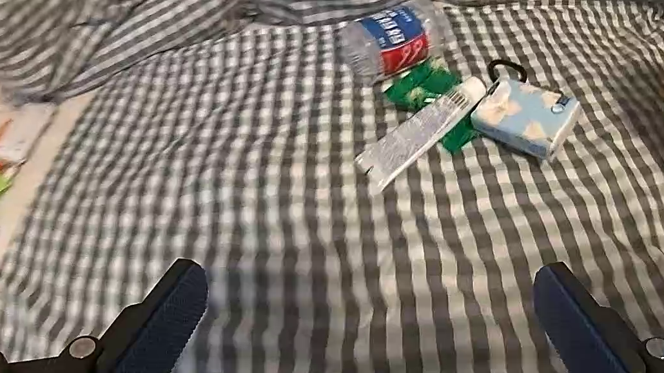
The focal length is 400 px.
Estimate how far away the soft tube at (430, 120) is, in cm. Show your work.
True span ≈ 11.6 cm
Opposite edges: (366, 176), (479, 78)
Span in pixels = √((479 − 366)² + (176 − 78)²) = 150 px
Depth = focal length × true span / span in pixels = 400 × 11.6 / 150 = 30.9 cm
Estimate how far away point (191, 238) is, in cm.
25.8
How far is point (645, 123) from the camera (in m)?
0.286
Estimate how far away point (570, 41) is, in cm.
38.4
